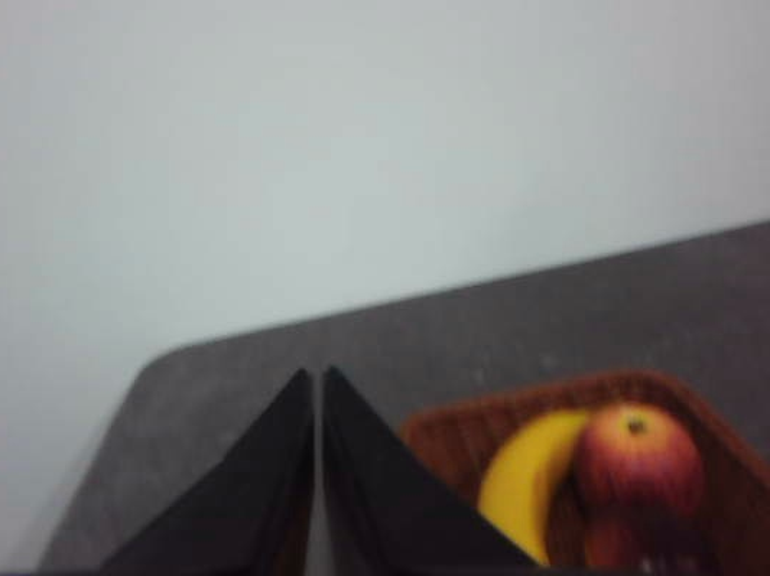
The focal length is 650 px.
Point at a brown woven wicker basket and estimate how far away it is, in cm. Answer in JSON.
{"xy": [457, 438], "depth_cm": 47.9}
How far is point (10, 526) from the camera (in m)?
0.920
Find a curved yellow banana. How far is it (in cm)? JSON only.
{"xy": [528, 468], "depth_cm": 42.0}
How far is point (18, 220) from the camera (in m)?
0.775
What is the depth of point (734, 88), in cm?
75.4
